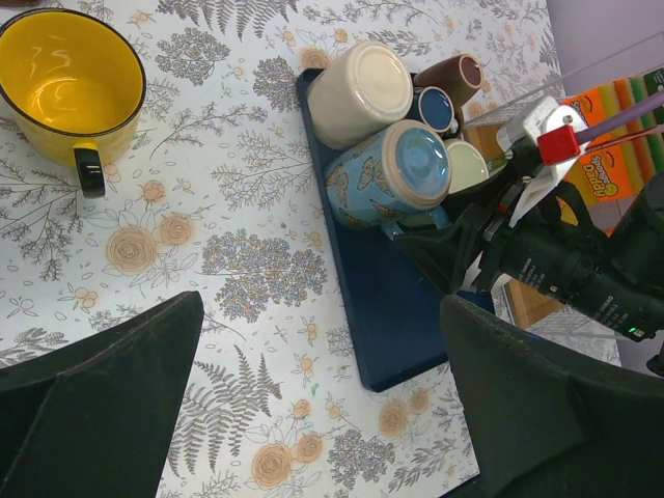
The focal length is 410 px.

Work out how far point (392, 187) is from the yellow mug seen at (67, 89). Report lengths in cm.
roughly 28.1 centimetres
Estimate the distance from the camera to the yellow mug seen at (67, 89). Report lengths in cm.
roughly 32.9 centimetres
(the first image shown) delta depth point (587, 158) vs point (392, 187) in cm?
roughly 18.9 centimetres
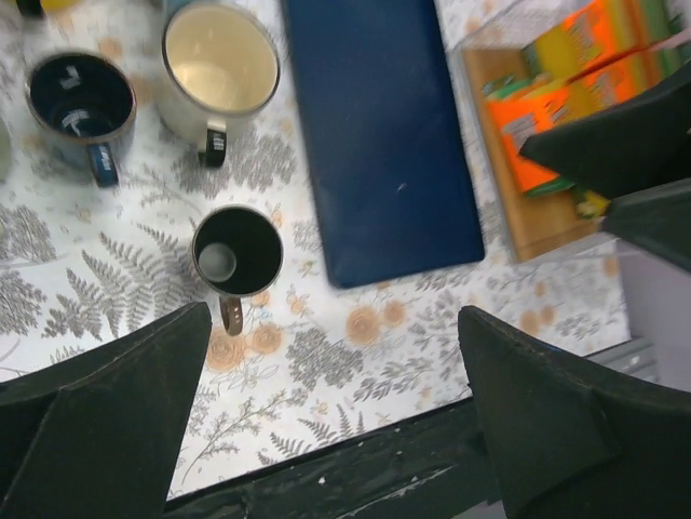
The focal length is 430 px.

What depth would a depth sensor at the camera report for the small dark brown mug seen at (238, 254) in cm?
roughly 37.6 centimetres
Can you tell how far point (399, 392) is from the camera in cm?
roughly 46.1 centimetres
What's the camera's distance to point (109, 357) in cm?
roughly 9.4 centimetres
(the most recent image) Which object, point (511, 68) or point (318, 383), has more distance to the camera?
point (511, 68)
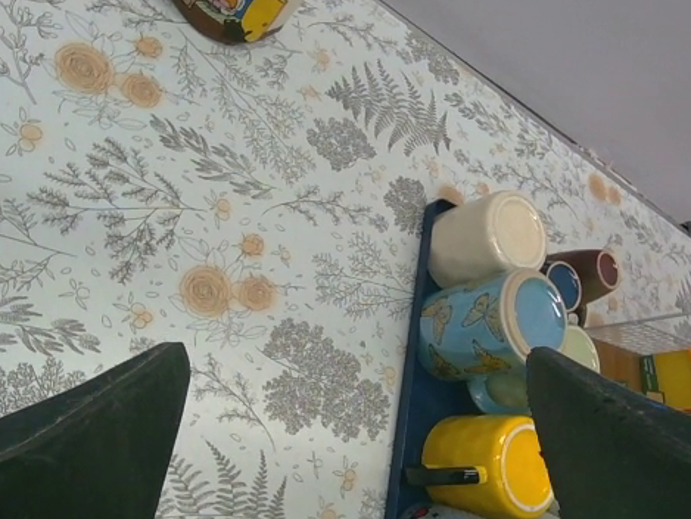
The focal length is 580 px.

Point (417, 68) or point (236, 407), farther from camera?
point (417, 68)
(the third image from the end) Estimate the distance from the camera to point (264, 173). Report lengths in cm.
roughly 41.6 centimetres
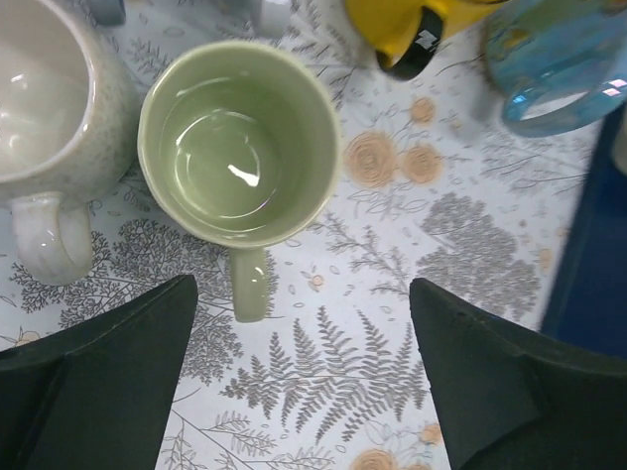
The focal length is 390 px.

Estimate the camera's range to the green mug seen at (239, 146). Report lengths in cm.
roughly 24.9 centimetres
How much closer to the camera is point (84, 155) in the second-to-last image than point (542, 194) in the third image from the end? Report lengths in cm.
17.1 centimetres
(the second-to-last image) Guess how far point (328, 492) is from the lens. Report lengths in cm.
roughly 44.5 centimetres
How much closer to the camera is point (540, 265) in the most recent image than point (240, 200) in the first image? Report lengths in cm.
7.1 centimetres
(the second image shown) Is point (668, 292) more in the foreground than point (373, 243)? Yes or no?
no
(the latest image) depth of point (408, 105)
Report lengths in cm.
roughly 28.3 centimetres
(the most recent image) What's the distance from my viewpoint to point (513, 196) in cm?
roughly 31.6 centimetres
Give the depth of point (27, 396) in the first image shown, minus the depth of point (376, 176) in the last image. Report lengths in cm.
-21.7 centimetres
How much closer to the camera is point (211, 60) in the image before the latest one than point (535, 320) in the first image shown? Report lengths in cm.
8.7 centimetres
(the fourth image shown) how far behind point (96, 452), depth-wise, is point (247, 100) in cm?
roughly 13.8 centimetres
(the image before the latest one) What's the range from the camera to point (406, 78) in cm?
roughly 61.9 centimetres
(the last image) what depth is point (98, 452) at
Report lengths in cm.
roughly 8.1 centimetres
